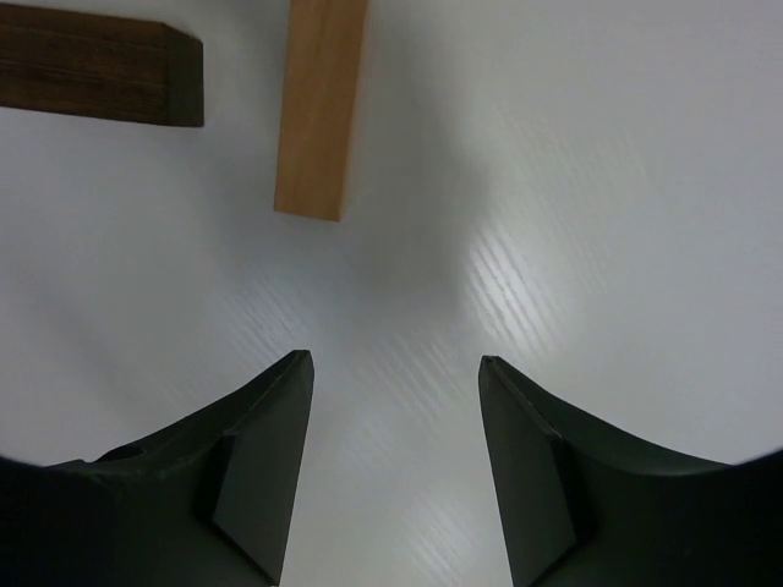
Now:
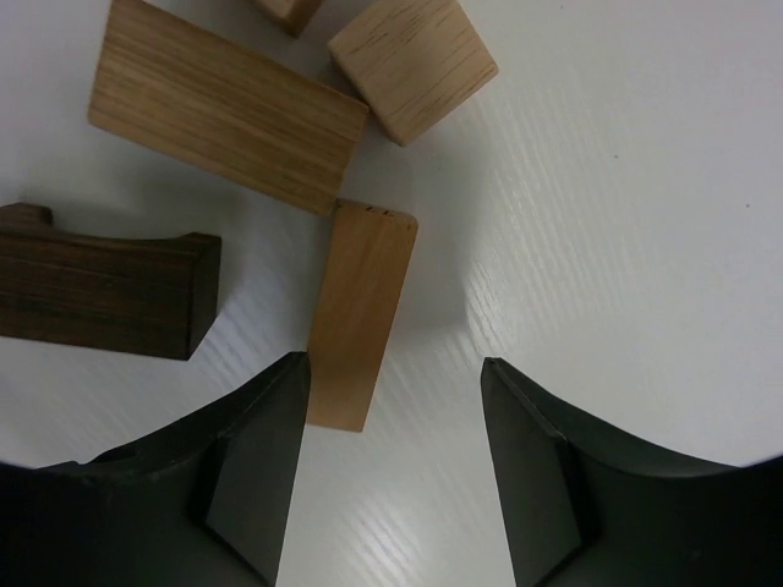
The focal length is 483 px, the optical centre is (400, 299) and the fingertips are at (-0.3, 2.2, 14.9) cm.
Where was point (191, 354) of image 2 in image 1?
[174, 121]
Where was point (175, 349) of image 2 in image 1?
[158, 111]
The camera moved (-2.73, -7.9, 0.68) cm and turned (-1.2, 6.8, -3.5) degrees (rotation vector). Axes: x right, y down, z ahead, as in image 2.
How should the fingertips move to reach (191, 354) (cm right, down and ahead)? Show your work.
Match in image 1: (174, 121)
Lens distortion: small
With the camera's turn undone = (174, 121) rotated by (1.2, -6.8, 3.5) degrees = (110, 81)
Disparity in y = 81 − 354 = -273 px
Pixels from centre = 81 − 299 = -218 px
Depth = (focal length × move down − pixels from centre × move ahead) / disparity = (483 × (-7.9) − (-218) × 0.68) / (-273) = (-3815.7 − (-148.24)) / (-273) = -3667.46 / (-273) = 13.4 cm
Right of the camera = (x − centre x) × depth / focal length = (191 − 400) × 13.4 / 483 = -5.8 cm
Down from the camera = (y − centre y) × depth / focal length = (354 − 299) × 13.4 / 483 = 1.5 cm
Offset = (right, down, depth) − fingertips = (-5.8, 1.5, 13.4) − (-0.3, 2.2, 14.9) = (-5.5, -0.7, -1.5) cm
Between the fingers? no
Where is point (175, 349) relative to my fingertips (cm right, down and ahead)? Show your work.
Match in image 1: (158, 111)
Lens distortion: small
With the camera's turn undone = (158, 111) rotated by (1.2, -6.8, 3.5) degrees = (92, 68)
Disparity in y = 68 − 349 = -281 px
Pixels from centre = 68 − 299 = -231 px
Depth = (focal length × move down − pixels from centre × move ahead) / disparity = (483 × (-7.9) − (-231) × 0.68) / (-281) = (-3815.7 − (-157.08)) / (-281) = -3658.62 / (-281) = 13.0 cm
Right of the camera = (x − centre x) × depth / focal length = (175 − 400) × 13.0 / 483 = -6.1 cm
Down from the camera = (y − centre y) × depth / focal length = (349 − 299) × 13.0 / 483 = 1.3 cm
Offset = (right, down, depth) − fingertips = (-6.1, 1.3, 13.0) − (-0.3, 2.2, 14.9) = (-5.8, -0.9, -1.9) cm
Between the fingers? no
